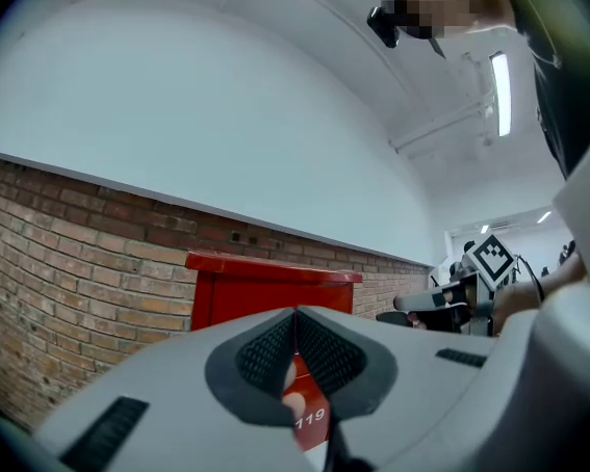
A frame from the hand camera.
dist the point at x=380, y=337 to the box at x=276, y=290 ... 20.9 cm
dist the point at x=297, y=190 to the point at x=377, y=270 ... 97.7 cm
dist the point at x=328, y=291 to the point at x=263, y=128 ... 67.0 cm
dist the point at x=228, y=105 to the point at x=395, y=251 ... 146.4 cm
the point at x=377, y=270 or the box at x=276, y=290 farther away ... the point at x=377, y=270
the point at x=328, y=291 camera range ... 31.5 cm
